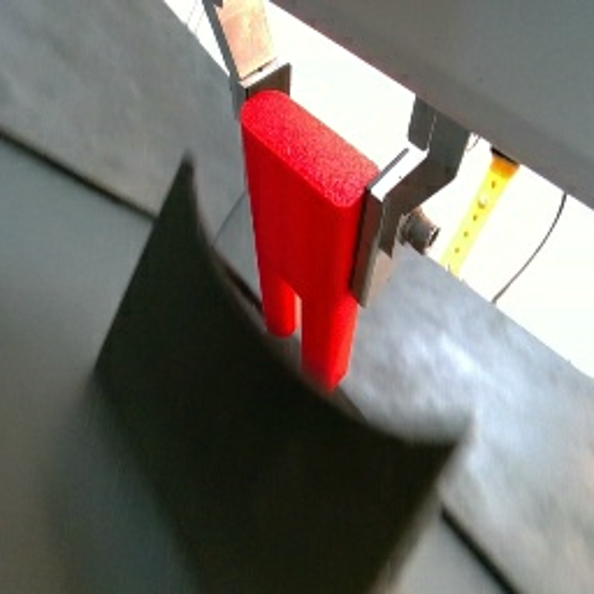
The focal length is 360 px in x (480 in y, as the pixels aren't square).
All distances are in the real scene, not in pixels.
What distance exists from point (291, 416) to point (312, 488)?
0.049ft

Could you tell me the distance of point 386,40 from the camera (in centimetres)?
7.3

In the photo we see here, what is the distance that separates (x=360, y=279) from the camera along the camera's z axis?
0.398 feet

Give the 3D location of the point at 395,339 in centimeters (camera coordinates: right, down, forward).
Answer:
(10.5, 3.0, 36.4)

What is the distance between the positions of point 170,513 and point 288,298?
0.288 feet

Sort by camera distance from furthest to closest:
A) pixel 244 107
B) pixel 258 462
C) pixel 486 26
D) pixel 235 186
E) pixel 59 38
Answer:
pixel 235 186 > pixel 59 38 > pixel 244 107 > pixel 258 462 > pixel 486 26

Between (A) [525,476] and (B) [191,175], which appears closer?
(B) [191,175]

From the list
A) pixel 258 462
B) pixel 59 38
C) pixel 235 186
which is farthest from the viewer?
pixel 235 186

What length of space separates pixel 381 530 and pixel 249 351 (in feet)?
0.167

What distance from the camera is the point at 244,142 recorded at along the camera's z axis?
0.415ft

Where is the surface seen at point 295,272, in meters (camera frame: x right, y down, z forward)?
(0.002, -0.008, 0.139)

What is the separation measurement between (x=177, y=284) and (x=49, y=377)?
2.00 inches

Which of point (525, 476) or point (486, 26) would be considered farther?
point (525, 476)

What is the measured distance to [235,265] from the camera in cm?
42.5

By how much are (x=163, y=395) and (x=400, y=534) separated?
0.273ft

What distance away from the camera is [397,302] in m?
0.393

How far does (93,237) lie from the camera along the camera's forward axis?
24.8cm

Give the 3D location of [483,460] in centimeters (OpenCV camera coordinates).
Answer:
(15.8, 9.9, 29.4)

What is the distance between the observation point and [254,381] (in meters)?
0.107

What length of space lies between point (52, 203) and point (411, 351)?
314 millimetres

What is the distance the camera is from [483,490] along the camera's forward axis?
28.0 centimetres

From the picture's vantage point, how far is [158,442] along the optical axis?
0.406ft

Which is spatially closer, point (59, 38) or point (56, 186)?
point (56, 186)
